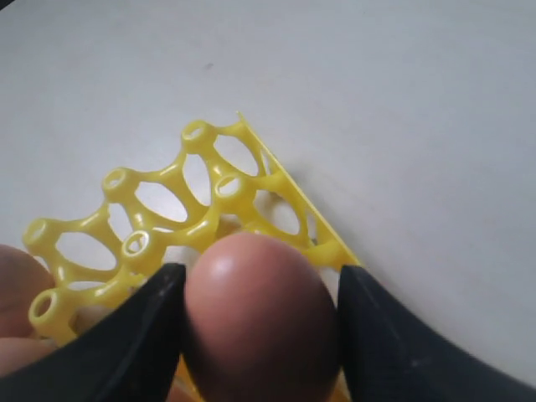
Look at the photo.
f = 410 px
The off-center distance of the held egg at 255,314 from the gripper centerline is 0.1 inches left.
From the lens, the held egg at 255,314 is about 3.8 inches away.
